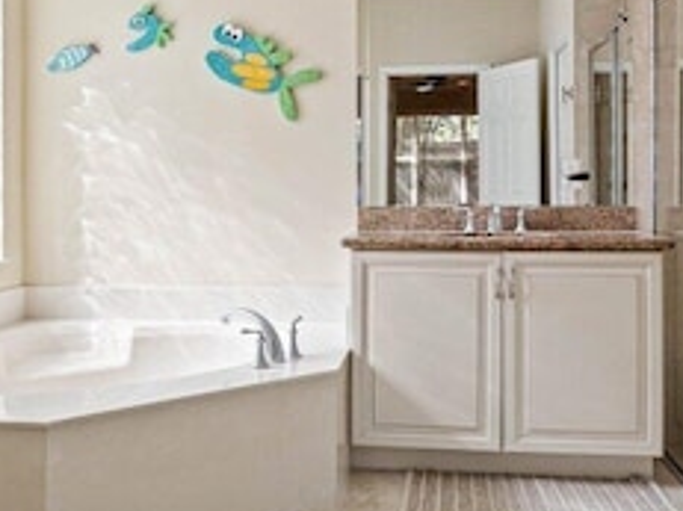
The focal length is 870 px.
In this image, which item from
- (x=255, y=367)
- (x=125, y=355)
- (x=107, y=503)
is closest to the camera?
(x=107, y=503)

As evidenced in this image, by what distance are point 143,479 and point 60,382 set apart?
3.11 ft

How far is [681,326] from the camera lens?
304 cm

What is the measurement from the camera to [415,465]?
3.31 m

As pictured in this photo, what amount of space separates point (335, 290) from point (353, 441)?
0.71m

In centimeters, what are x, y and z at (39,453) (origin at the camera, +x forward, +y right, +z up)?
(220, -74, -48)

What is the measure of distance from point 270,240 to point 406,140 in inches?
28.2

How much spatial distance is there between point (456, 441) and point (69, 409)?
4.80 ft

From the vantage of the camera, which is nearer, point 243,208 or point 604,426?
point 604,426

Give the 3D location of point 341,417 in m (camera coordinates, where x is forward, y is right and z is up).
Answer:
(3.10, 0.00, -0.56)

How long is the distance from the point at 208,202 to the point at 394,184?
805 mm

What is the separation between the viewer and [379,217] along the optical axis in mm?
3635

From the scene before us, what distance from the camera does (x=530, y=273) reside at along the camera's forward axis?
3122 millimetres

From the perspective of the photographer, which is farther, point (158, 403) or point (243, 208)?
point (243, 208)

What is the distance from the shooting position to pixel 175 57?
3717 mm

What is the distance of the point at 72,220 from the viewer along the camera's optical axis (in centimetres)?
384

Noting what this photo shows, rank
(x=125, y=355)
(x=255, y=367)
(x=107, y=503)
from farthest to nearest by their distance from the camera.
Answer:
(x=125, y=355) > (x=255, y=367) > (x=107, y=503)

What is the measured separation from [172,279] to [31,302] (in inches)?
25.2

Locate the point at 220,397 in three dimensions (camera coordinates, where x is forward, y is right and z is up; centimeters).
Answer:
(253, -35, -40)

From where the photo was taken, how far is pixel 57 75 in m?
3.80

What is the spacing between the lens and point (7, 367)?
322 cm

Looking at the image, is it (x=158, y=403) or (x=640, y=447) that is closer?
(x=158, y=403)

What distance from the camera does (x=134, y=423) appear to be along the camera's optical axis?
236 cm
